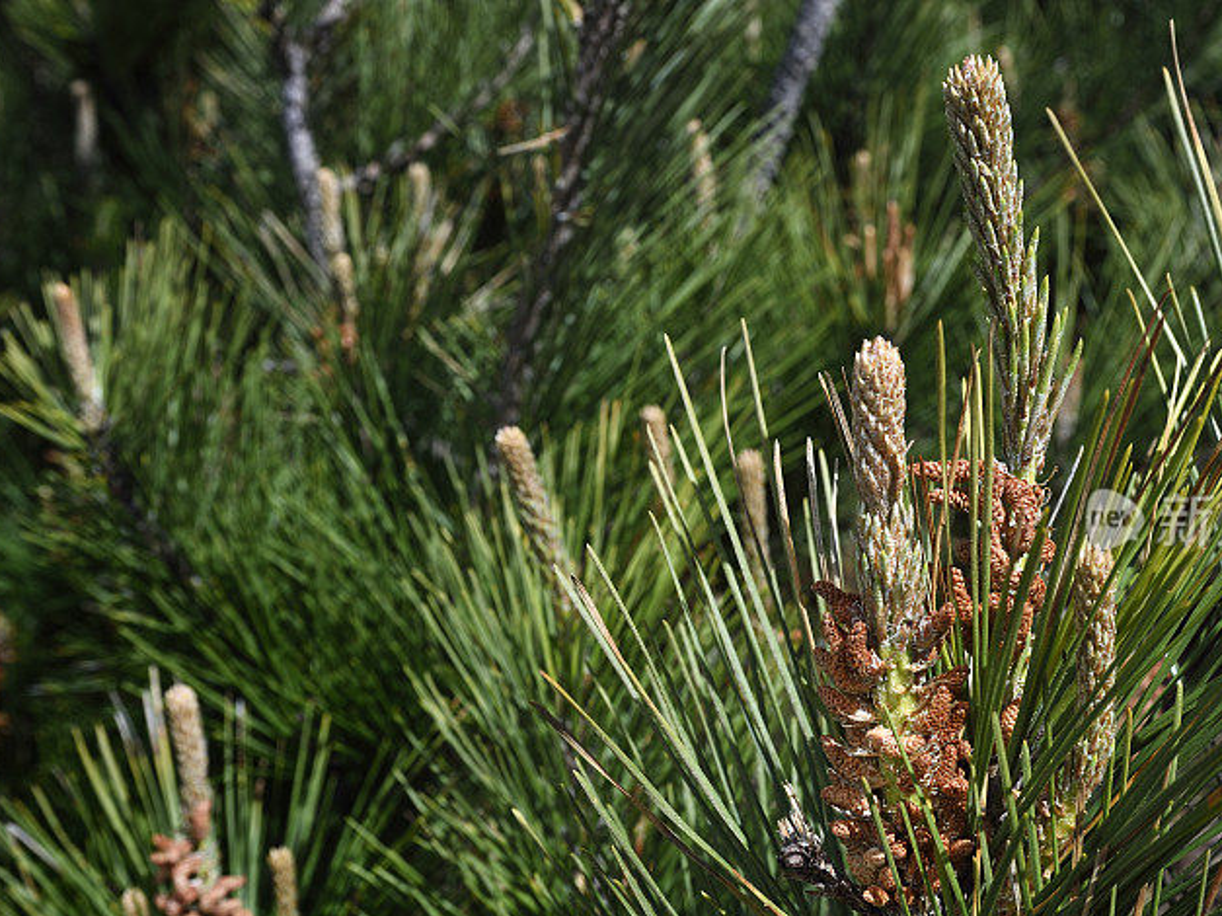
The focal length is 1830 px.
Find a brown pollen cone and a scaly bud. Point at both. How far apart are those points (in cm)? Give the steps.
Brown pollen cone: pixel (893, 749), depth ≈ 37.3 cm
Scaly bud: pixel (989, 178), depth ≈ 35.5 cm
Offset across the image ≈ 11.4 cm
Depth offset = 37.3 - 35.5 = 1.8 cm
Distance = √(offset across the image² + depth offset²) = √(11.4² + 1.8²) = 11.5 cm
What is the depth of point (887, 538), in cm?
35.9
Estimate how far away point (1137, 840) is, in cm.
36.9
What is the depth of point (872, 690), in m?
0.373
